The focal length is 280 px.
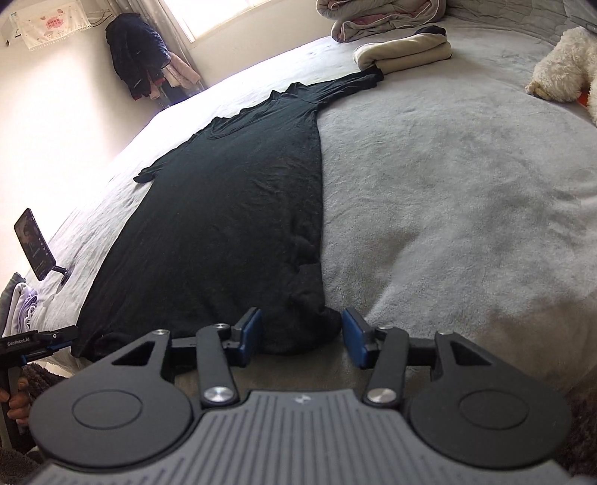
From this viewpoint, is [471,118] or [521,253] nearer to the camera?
[521,253]

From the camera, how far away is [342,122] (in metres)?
0.329

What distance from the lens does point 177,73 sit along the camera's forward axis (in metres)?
2.106

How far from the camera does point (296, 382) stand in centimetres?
14.1

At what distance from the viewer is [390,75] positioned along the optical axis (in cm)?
40.2

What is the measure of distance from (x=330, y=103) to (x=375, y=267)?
0.333 m

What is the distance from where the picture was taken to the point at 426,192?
0.622 feet

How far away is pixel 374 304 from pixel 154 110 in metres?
3.028

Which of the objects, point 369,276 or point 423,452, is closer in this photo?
point 423,452

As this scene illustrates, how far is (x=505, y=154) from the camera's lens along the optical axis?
0.577ft

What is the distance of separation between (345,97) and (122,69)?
105.03 inches

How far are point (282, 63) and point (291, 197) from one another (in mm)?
1017

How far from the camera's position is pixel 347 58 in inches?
23.67

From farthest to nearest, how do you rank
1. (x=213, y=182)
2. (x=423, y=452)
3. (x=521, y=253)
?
1. (x=213, y=182)
2. (x=521, y=253)
3. (x=423, y=452)

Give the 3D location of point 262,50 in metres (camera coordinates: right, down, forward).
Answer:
(-0.364, -1.851, 2.110)

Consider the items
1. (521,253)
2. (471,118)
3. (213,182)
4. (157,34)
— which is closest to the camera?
(521,253)

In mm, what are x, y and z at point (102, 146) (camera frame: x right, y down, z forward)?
(-1670, -842, 1773)

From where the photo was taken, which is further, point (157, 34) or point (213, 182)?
point (157, 34)

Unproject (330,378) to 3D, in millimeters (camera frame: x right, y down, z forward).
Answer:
(16, 69, 134)

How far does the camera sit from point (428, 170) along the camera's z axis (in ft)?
0.668

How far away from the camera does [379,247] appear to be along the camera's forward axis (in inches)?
6.94

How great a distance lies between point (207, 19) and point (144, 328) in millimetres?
2997

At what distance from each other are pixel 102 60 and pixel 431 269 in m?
3.058
